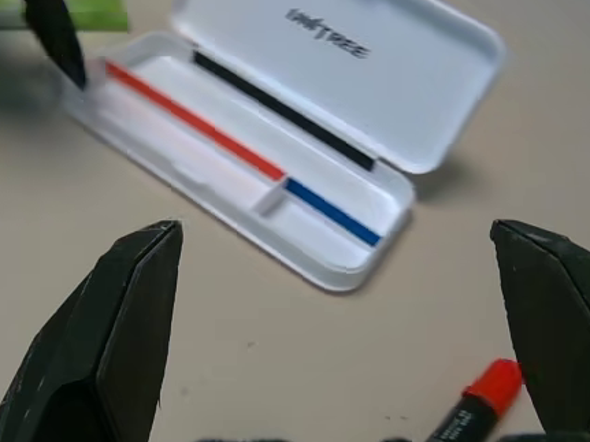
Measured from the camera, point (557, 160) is 375 mm away.
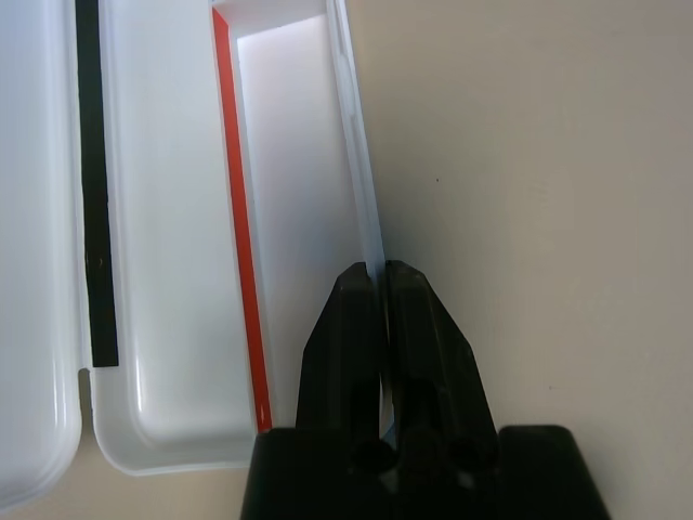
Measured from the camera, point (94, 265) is 141 mm away.
